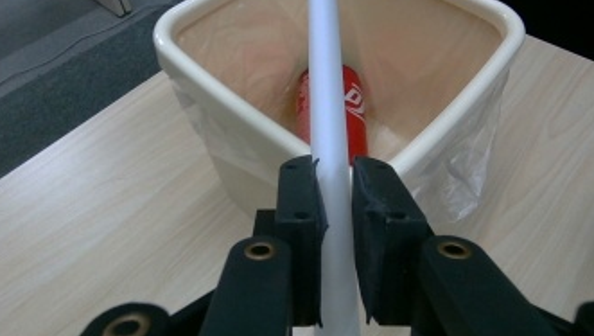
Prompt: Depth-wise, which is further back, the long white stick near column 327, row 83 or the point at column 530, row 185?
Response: point at column 530, row 185

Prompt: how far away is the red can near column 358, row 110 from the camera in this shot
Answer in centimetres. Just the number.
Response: 30.5

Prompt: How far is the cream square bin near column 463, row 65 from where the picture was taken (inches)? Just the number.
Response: 10.0

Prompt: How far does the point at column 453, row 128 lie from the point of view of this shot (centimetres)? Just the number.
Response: 17.3

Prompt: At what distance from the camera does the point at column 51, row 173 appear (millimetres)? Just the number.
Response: 344

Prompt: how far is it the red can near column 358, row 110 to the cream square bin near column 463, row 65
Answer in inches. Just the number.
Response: 3.3

